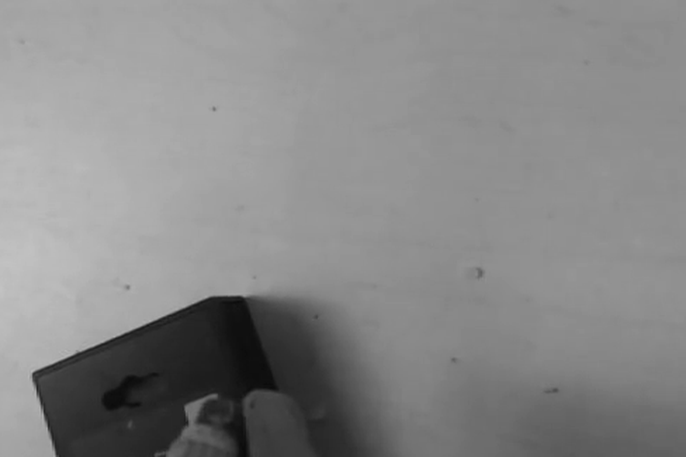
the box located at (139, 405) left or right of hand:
left
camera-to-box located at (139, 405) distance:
6in
